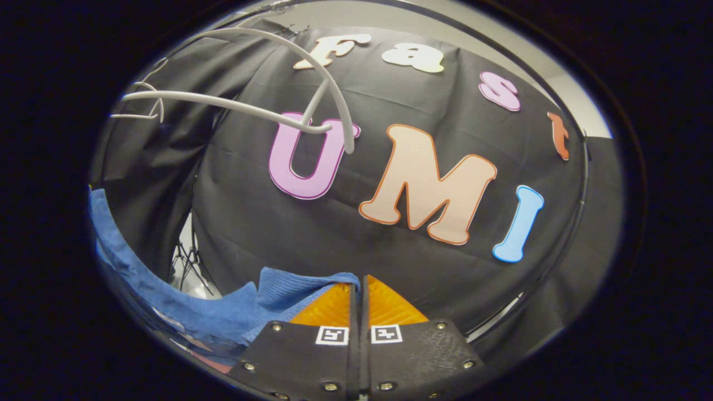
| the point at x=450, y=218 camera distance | 18.2 inches |
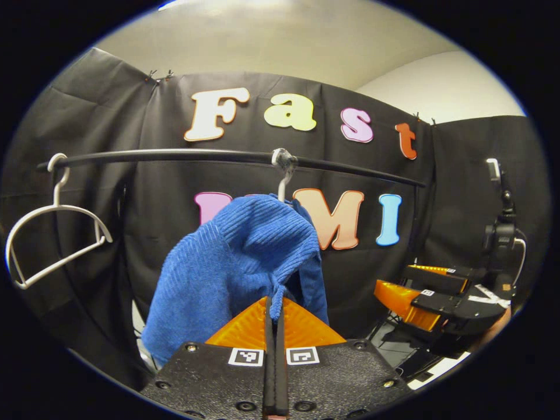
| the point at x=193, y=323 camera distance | 4.1 inches |
